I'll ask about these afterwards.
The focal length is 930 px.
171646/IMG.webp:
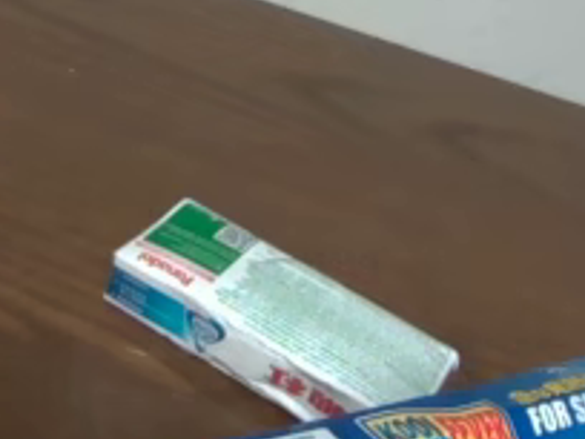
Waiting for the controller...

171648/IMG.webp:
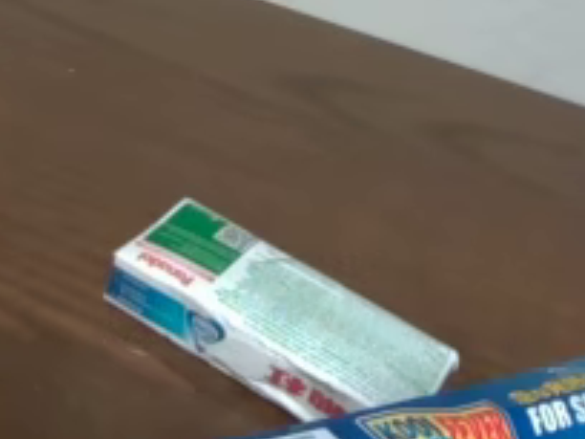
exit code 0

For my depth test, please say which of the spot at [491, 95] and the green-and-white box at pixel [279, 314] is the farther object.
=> The spot at [491, 95]
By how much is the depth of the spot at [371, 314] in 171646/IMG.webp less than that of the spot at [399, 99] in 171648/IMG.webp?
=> 8 in
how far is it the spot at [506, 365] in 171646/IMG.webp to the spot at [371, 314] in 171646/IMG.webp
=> Around 3 in
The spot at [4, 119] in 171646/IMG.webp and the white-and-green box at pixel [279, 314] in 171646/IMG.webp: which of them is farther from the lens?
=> The spot at [4, 119] in 171646/IMG.webp
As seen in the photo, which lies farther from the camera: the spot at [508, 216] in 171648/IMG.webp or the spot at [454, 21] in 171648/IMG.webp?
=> The spot at [454, 21] in 171648/IMG.webp
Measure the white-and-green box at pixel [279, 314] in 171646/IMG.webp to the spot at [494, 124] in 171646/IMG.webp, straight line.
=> Around 11 in
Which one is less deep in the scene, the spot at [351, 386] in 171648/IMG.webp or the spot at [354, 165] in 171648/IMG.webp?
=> The spot at [351, 386] in 171648/IMG.webp
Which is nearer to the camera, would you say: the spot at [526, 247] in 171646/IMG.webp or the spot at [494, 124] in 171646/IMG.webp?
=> The spot at [526, 247] in 171646/IMG.webp
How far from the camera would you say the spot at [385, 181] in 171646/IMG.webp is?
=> Around 19 in
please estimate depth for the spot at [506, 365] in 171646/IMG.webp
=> Around 16 in
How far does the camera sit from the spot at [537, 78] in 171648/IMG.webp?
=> Around 24 in
